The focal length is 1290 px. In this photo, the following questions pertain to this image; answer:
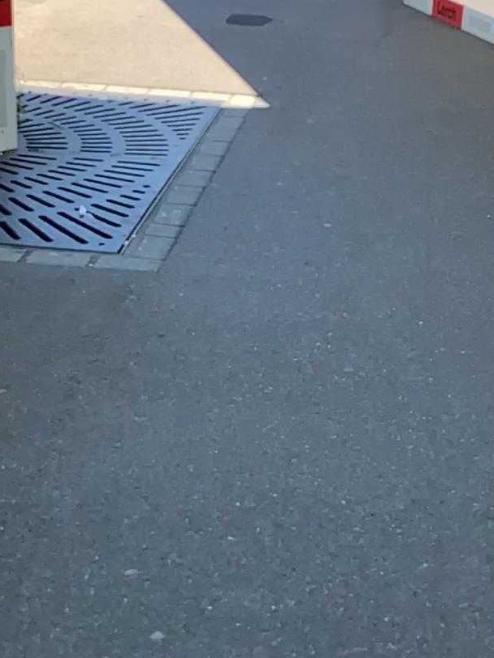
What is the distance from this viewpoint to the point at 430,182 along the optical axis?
472cm

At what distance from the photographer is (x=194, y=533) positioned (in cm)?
261

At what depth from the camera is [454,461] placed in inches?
113

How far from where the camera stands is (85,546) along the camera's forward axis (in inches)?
101

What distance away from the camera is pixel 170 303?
3.66 meters

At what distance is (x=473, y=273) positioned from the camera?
12.9ft

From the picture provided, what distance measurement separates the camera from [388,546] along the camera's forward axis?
2.58 metres

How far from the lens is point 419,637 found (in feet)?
7.60

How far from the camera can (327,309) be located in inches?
144
